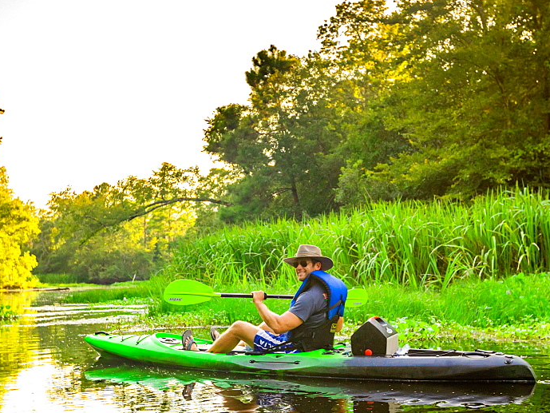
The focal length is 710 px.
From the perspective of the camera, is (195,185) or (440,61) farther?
(195,185)

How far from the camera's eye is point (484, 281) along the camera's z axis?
10.9m

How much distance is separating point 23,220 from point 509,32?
108ft

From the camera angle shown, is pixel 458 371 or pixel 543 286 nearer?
pixel 458 371

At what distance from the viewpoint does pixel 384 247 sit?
41.9 ft

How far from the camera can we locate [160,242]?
47.9m

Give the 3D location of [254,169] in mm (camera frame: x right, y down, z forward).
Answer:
(-967, -1710, 32916)

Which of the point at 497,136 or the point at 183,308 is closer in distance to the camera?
the point at 183,308

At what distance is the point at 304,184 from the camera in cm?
3175

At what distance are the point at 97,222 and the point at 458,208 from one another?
19296 mm

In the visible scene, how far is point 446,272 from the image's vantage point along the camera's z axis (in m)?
12.0

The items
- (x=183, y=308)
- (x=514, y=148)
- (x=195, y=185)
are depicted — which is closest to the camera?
(x=183, y=308)

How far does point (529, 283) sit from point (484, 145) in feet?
31.8

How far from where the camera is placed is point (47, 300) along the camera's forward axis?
2685 cm

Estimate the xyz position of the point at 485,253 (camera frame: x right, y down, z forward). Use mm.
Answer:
(3533, 790, 11830)

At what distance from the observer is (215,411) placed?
211 inches

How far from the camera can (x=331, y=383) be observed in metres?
6.45

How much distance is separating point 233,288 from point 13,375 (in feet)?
20.8

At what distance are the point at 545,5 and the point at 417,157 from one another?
17.5ft

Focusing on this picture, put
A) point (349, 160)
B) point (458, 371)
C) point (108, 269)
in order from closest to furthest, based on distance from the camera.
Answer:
point (458, 371)
point (349, 160)
point (108, 269)

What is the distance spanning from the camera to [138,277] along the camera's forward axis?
70.2 metres

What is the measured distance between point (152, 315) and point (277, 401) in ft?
29.4

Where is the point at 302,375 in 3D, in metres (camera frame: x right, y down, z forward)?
(0.26, 1.59, 6.64)
